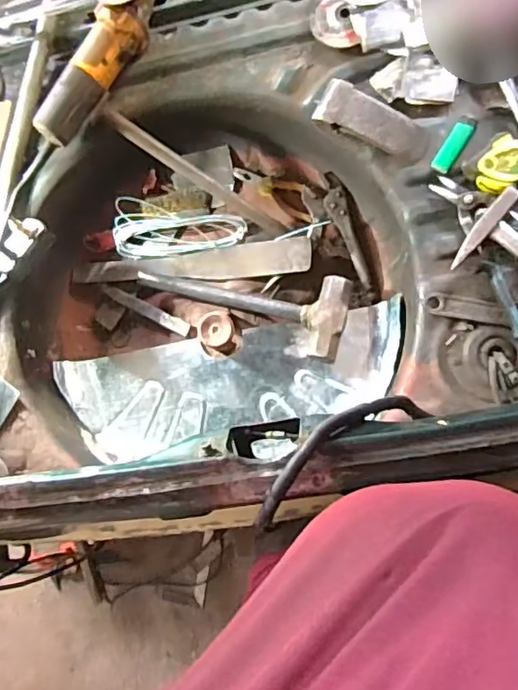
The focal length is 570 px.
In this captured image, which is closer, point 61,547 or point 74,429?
point 74,429

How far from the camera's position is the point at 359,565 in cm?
34.5

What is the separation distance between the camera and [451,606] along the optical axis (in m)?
0.294

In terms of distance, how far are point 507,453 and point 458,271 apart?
31.0cm

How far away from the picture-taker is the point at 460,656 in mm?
260

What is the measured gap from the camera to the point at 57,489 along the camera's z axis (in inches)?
23.01

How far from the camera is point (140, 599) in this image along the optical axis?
1613 mm

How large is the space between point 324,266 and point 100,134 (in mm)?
540

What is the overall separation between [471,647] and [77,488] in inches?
16.80

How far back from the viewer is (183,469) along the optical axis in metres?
0.557

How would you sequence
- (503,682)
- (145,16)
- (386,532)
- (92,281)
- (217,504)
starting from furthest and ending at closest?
1. (92,281)
2. (145,16)
3. (217,504)
4. (386,532)
5. (503,682)

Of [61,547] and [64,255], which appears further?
[61,547]

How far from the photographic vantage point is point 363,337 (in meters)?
0.907

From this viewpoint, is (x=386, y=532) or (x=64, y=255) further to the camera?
(x=64, y=255)

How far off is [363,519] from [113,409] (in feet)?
2.182

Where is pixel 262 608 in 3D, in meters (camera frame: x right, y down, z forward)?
(0.002, 0.153, 0.331)

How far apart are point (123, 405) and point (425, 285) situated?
53.9 centimetres

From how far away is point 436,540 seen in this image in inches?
13.70

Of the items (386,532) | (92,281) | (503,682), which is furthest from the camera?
(92,281)

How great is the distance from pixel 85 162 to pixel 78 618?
4.146 ft

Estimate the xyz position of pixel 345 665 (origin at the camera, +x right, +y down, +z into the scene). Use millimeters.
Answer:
(41, 153, 270)

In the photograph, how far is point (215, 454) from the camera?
0.561 metres

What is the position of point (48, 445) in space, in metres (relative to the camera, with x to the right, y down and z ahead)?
(-0.318, 0.153, 0.868)
